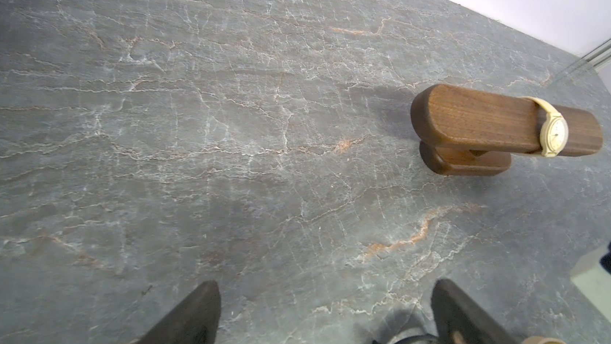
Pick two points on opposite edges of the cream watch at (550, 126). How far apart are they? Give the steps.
Actual size ≈ 5.1 cm
Edge pixels: (543, 100), (558, 153)
Size in the image = √((558 − 543)² + (153 − 100)²) = 55 px
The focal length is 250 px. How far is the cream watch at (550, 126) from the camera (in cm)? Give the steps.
Distance = focal length × actual size / size in the image = 250 × 5.1 / 55 = 23.2 cm
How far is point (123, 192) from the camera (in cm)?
17.8
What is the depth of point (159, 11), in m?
0.25
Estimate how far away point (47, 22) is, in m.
0.21
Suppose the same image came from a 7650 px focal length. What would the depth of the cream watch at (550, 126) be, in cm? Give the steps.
Distance = focal length × actual size / size in the image = 7650 × 5.1 / 55 = 709.4 cm
